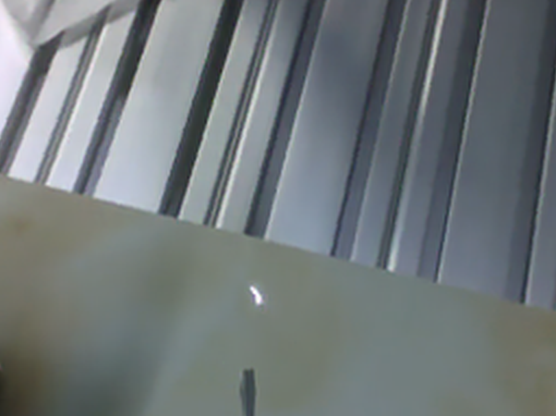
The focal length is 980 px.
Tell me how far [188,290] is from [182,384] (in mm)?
41

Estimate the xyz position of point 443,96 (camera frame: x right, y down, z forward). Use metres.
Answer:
(0.081, -0.054, 0.483)

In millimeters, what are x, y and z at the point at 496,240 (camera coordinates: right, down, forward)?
(101, 15, 455)

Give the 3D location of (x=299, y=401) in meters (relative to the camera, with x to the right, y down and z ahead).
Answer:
(0.009, 0.081, 0.411)

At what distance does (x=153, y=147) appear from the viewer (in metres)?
0.450

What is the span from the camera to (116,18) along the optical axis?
476 millimetres

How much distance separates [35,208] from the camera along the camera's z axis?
0.428m

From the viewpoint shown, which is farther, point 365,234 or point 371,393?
point 365,234

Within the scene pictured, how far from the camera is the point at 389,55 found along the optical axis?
1.600ft

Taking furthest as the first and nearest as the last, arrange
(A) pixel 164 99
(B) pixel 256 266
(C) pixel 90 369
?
(A) pixel 164 99
(B) pixel 256 266
(C) pixel 90 369

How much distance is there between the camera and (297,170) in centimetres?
45.6

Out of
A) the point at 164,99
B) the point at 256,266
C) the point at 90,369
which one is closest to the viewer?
the point at 90,369

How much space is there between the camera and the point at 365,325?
427 millimetres

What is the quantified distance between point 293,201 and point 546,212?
120 millimetres

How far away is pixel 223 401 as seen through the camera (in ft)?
1.331

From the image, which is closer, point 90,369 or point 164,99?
point 90,369

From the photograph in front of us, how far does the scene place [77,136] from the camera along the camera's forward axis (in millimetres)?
448

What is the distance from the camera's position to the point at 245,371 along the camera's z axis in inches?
15.17

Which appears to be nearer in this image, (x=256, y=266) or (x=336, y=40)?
(x=256, y=266)

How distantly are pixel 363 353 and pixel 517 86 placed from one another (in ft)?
0.536

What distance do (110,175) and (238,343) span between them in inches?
3.79

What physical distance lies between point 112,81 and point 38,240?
0.087 metres

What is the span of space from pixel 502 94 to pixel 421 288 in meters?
0.114
